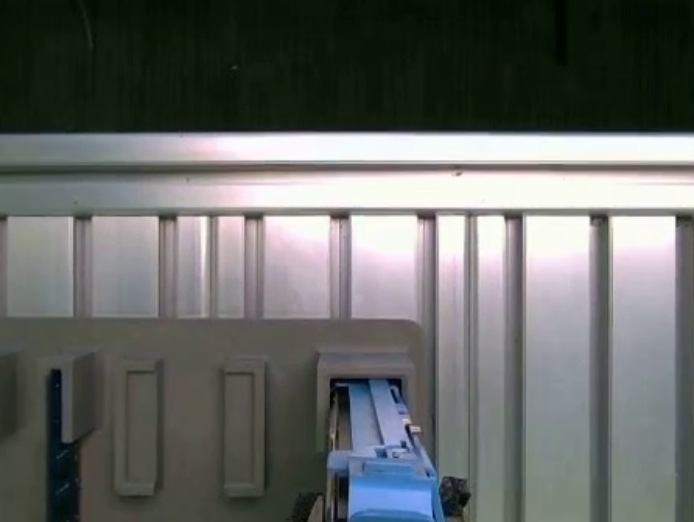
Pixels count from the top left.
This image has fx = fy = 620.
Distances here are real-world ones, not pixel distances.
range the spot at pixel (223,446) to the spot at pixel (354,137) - 14.9 centimeters
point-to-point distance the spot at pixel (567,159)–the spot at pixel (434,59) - 85.1 centimeters
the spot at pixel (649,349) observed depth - 28.3 centimeters
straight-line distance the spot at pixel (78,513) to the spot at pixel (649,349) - 26.8 centimeters
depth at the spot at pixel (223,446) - 26.8 centimeters
